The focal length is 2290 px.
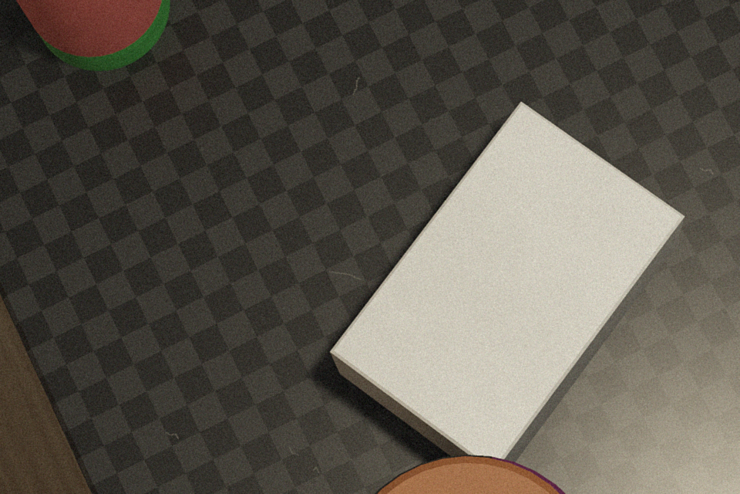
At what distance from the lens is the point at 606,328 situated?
673 mm

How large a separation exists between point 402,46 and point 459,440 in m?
0.138

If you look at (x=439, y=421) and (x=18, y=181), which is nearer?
(x=439, y=421)

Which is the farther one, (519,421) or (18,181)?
(18,181)

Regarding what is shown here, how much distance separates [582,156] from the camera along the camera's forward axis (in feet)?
2.202

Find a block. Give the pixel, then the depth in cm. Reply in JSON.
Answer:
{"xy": [508, 291], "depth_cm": 66.3}

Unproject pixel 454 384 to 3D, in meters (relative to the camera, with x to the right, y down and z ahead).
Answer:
(0.024, 0.040, 0.658)

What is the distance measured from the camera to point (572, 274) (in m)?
0.663

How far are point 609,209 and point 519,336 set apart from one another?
0.150 ft

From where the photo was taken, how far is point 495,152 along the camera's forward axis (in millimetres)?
673

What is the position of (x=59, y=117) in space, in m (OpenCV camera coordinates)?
(-0.098, -0.041, 0.725)

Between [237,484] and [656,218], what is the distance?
150mm

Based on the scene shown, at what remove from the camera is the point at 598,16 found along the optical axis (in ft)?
2.366

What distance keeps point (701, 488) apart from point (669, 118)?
0.379 ft

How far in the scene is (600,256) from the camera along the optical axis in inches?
26.14

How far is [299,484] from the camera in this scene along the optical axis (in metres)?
0.694

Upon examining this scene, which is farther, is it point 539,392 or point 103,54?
point 103,54

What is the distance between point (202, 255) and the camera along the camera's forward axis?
2.337 feet
